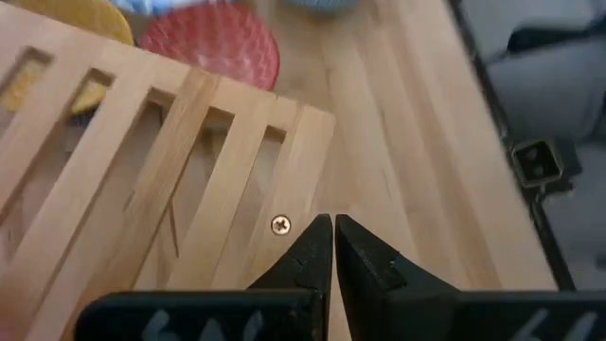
In camera coordinates, the spot at (151, 72) has a depth of 13.9 centimeters.
The 3D distance between the spot at (158, 181) and the spot at (463, 255) comes to 29.7 centimeters.
In this image, the depth of the spot at (463, 255) is roughly 30.9 centimeters.
Seen from the camera, the spot at (20, 287) lies at a depth of 11.2 centimeters.
